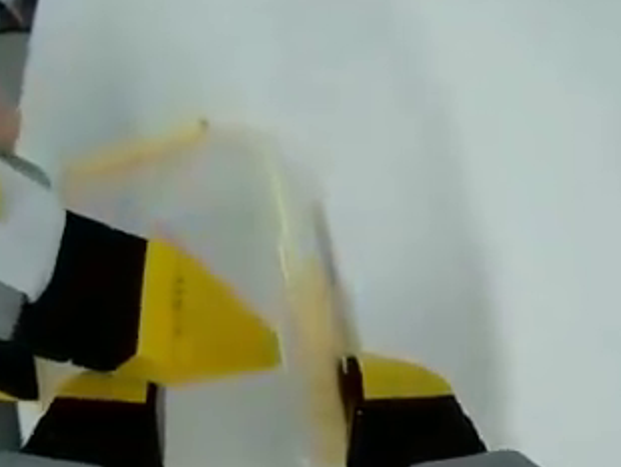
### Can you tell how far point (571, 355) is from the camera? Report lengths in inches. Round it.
7 in

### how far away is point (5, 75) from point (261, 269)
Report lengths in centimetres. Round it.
30 cm

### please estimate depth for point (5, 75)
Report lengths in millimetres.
287 mm

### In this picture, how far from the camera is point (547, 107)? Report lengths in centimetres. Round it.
19 cm

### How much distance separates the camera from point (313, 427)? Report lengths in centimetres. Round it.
19 cm

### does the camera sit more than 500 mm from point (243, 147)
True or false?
false

